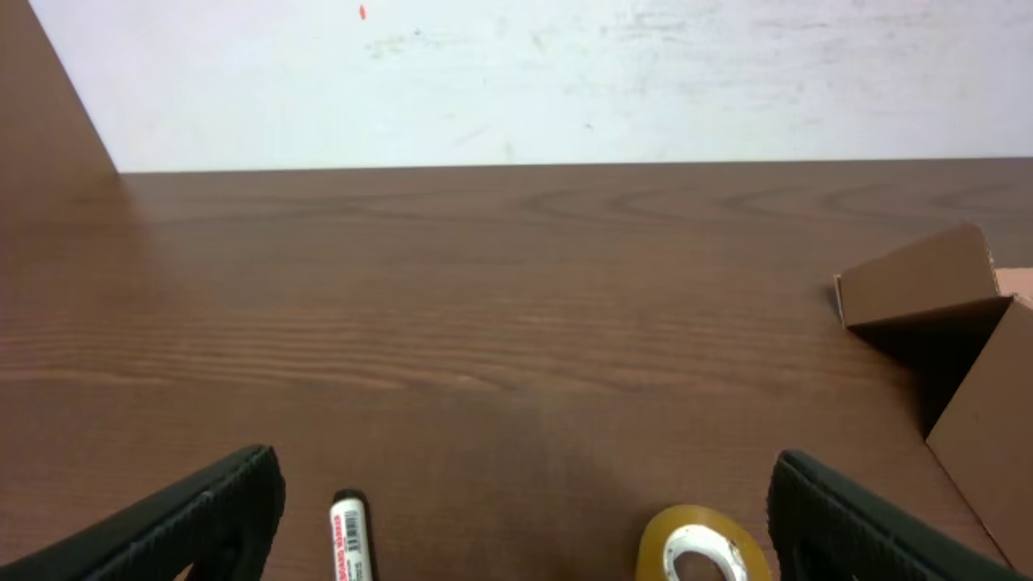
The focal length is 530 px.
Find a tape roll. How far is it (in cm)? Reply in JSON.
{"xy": [690, 530], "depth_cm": 23.1}
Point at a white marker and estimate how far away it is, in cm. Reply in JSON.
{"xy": [352, 539], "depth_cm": 24.0}
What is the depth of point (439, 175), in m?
0.604
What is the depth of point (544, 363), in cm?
34.7
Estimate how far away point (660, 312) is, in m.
0.385
